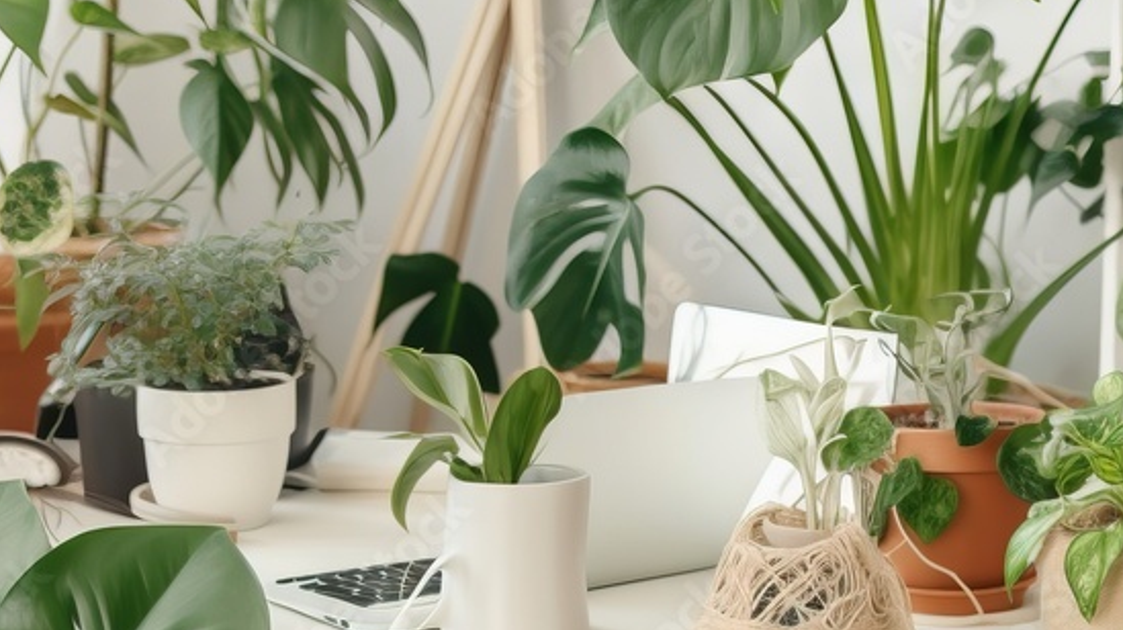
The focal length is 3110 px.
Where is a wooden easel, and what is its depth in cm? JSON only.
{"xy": [477, 86], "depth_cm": 301.3}
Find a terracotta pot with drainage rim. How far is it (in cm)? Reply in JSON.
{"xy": [974, 522], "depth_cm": 229.9}
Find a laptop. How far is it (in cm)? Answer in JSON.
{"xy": [635, 502], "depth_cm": 240.1}
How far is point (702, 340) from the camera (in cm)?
260.8
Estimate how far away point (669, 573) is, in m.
2.441
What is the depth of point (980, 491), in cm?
228.7
